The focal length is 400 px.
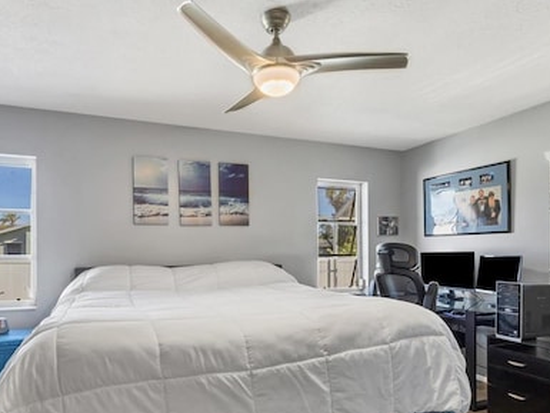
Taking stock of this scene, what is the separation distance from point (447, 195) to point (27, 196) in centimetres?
415

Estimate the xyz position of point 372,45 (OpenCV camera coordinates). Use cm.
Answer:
(57, -95, 254)

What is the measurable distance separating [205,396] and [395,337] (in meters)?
0.95

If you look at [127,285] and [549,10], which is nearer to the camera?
[549,10]

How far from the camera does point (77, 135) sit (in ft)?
11.4

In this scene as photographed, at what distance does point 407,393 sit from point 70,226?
2.92 meters

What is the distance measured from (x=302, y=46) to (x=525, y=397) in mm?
2799

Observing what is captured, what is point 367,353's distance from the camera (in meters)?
1.83

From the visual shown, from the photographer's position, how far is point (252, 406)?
1.55 m

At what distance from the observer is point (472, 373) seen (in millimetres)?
3251

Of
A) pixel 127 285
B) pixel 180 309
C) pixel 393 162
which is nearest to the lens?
pixel 180 309

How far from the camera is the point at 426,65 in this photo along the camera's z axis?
285 centimetres

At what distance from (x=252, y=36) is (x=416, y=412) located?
2131 mm

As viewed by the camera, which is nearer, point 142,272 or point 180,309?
point 180,309

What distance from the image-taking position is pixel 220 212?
4.04 m

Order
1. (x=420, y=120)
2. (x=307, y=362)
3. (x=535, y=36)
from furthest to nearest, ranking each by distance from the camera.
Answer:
1. (x=420, y=120)
2. (x=535, y=36)
3. (x=307, y=362)

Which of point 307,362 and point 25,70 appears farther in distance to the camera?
point 25,70

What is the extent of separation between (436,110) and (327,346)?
2718mm

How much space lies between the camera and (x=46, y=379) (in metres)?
1.30

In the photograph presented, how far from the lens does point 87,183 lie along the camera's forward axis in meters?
3.48

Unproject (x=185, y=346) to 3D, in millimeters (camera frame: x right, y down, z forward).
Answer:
(-356, 552, 1518)

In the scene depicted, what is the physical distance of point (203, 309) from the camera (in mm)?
2060

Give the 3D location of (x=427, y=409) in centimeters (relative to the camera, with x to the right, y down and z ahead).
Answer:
(72, 97, 191)
